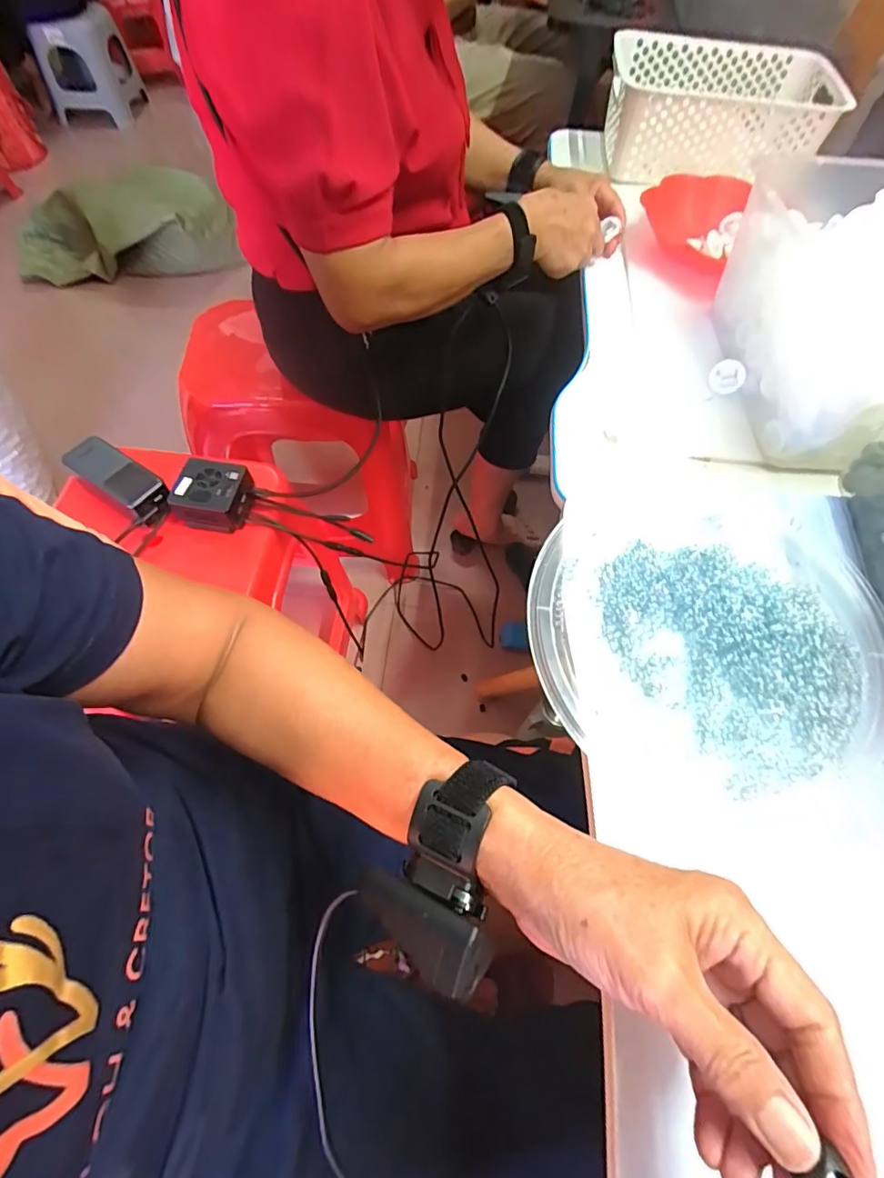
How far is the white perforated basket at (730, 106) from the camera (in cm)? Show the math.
Edges: (612, 76), (857, 103)
Actual span ≈ 33.7 cm
Apparent span = √((857 - 612)² + (103 - 76)²) = 246 px
Focal length ≈ 520 px
Distance = focal length × actual span / apparent span = 520 × 33.7 / 246 = 71.2 cm
